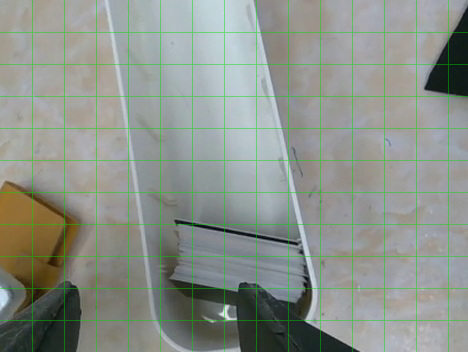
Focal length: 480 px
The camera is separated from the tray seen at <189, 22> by 40.3 centimetres.
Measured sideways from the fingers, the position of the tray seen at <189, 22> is 2.0 centimetres to the right.
